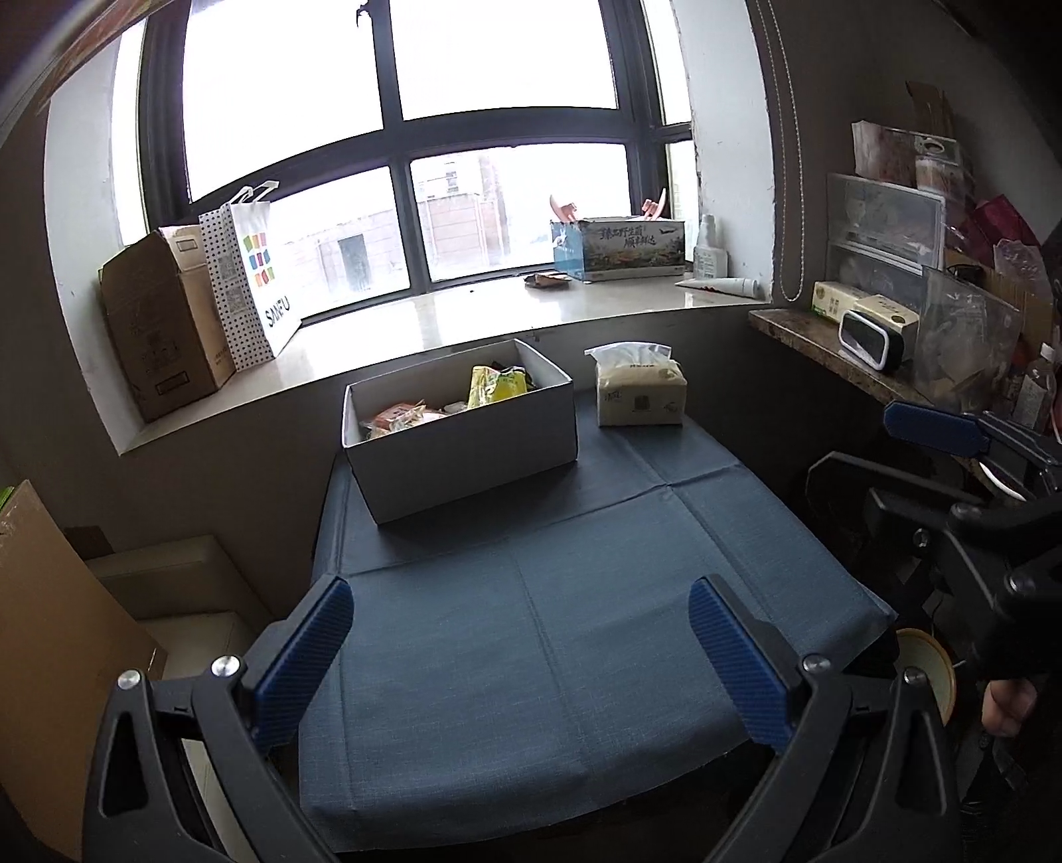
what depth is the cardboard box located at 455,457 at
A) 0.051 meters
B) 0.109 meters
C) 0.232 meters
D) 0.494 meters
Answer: D
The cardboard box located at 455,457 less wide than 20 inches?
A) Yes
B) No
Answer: A
